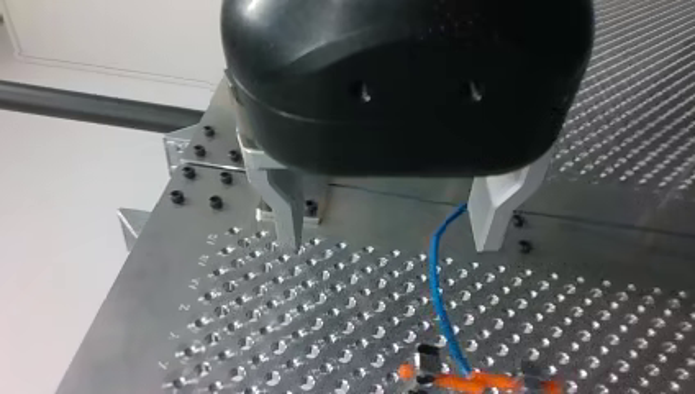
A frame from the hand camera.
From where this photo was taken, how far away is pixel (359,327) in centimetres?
32.0 cm
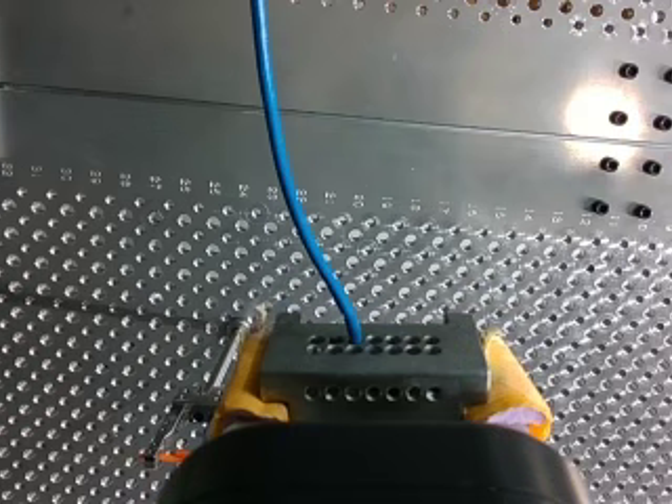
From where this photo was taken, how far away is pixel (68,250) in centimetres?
45.8 cm
